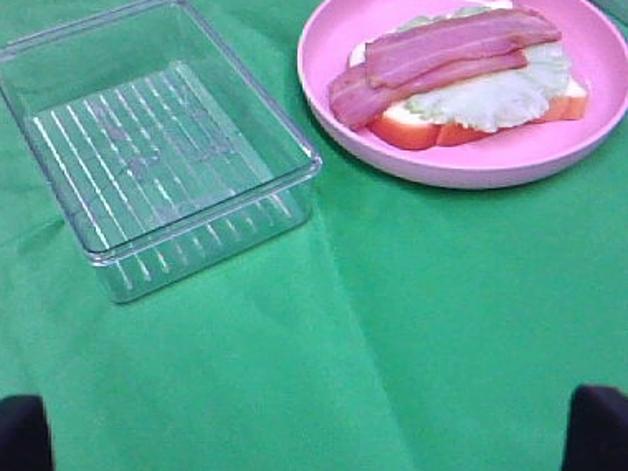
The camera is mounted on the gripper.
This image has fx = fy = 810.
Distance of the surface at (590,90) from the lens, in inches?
20.8 inches
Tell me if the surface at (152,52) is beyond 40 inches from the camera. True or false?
false
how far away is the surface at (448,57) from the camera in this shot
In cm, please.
51.0 centimeters
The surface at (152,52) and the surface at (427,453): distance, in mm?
329 millimeters
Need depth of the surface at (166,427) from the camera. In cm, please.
38.9 centimeters
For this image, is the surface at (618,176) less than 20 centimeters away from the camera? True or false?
false
